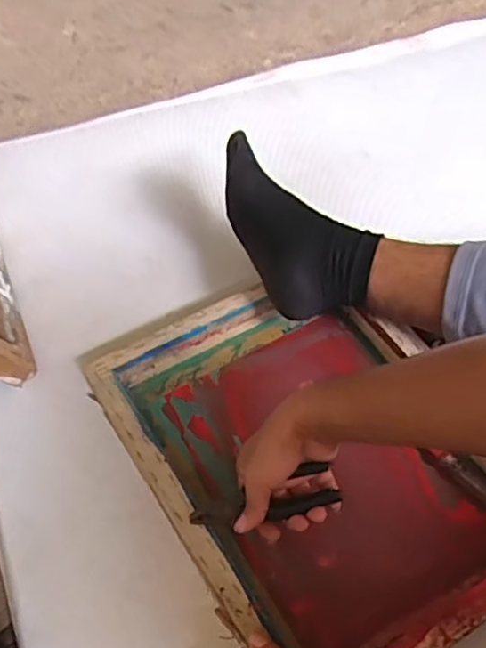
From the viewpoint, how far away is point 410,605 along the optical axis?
546 mm

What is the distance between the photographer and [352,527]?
0.588 meters

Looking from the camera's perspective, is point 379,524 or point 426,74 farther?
point 426,74

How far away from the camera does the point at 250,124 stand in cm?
97.4

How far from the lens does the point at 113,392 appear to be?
65.7 cm

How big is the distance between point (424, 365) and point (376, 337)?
0.915 ft

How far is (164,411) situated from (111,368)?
7.6cm

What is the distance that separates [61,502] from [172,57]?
0.804 m

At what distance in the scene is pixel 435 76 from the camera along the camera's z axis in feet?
3.589

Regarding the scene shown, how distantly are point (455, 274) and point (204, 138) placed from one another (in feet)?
1.529

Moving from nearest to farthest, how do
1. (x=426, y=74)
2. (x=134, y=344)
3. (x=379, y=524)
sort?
(x=379, y=524) → (x=134, y=344) → (x=426, y=74)

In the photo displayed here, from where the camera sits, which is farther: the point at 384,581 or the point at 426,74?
the point at 426,74

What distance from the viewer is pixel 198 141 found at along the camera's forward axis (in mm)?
947

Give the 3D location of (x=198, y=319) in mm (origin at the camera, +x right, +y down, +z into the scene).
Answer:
(-52, 2, 718)

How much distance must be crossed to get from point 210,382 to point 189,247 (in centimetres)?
22.9

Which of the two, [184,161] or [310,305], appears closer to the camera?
[310,305]

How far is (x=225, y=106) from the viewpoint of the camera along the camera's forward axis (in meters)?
0.983

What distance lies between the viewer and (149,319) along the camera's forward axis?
778 millimetres

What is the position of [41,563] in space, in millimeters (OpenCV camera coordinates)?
(-204, 243, 569)

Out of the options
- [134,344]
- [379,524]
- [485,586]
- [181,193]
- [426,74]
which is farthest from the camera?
[426,74]

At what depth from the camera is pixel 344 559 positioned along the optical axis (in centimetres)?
57.1

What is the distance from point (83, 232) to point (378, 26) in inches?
27.51

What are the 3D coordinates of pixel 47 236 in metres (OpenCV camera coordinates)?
(-0.257, -0.105, 0.828)
